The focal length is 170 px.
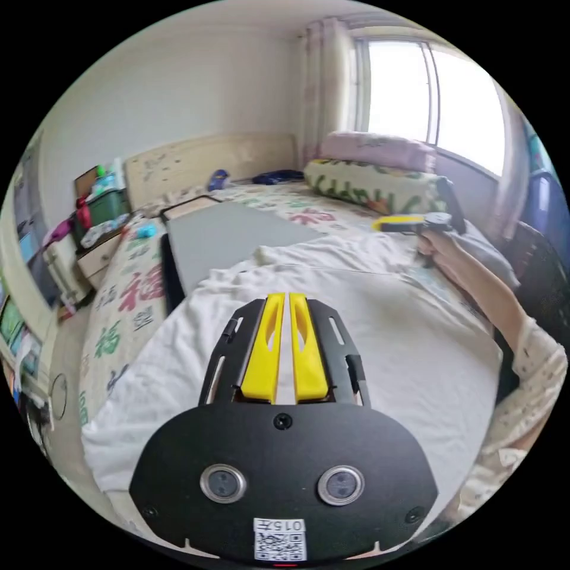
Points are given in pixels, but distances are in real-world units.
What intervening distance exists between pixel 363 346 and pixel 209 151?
278.5 cm

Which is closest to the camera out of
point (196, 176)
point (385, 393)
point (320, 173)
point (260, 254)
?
point (385, 393)

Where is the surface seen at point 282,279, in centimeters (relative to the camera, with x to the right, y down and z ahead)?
(-1.5, -3.1, 48.5)

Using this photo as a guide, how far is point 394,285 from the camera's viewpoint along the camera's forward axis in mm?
462

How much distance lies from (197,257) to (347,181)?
4.237 feet

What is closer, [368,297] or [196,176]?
[368,297]

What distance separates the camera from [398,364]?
0.290 metres

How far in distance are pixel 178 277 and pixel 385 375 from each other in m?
0.692

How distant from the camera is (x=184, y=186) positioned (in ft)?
5.733

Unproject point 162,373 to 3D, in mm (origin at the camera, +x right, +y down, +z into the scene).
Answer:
(-281, 187, 281)

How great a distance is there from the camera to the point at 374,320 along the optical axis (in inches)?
14.74

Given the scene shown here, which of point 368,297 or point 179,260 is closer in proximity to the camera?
point 368,297

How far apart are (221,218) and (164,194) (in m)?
1.447

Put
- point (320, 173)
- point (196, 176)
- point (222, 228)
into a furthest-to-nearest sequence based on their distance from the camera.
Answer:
1. point (196, 176)
2. point (320, 173)
3. point (222, 228)

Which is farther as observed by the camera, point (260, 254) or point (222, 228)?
point (222, 228)

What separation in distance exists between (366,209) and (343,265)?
96.0 centimetres

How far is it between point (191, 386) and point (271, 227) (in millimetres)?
761

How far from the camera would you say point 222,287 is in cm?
44.8

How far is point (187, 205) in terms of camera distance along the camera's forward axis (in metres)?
1.393

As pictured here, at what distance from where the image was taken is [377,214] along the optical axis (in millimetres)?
1091

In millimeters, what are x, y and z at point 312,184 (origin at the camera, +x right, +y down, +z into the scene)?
(250, -1074, 1494)

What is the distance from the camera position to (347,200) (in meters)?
1.293

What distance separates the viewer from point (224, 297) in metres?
0.432
